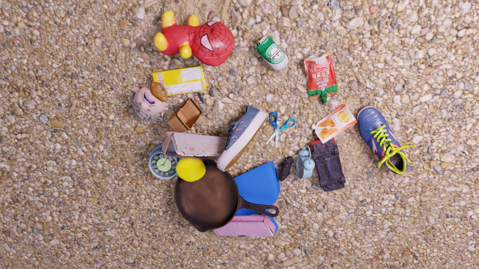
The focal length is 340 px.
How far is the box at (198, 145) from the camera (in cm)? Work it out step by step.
Edges: (163, 143), (224, 149)
Real size ~ 18.7 cm
Size in the image = sqrt((224 - 163)**2 + (149 - 143)**2) = 61 px
Depth = focal length * real size / size in the image = 340 * 18.7 / 61 = 104.2 cm
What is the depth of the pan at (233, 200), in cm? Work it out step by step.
Edges: (174, 195), (278, 195)
Real size ~ 34.4 cm
Size in the image = 278 - 174 = 104 px
Depth = focal length * real size / size in the image = 340 * 34.4 / 104 = 112.5 cm
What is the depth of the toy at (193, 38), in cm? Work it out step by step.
Edges: (156, 33), (232, 51)
Real size ~ 21.3 cm
Size in the image = sqrt((232 - 156)**2 + (51 - 33)**2) = 78 px
Depth = focal length * real size / size in the image = 340 * 21.3 / 78 = 92.8 cm
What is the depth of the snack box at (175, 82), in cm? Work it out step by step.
Edges: (153, 81), (203, 74)
Real size ~ 15.2 cm
Size in the image = sqrt((203 - 153)**2 + (81 - 74)**2) = 50 px
Depth = focal length * real size / size in the image = 340 * 15.2 / 50 = 103.4 cm
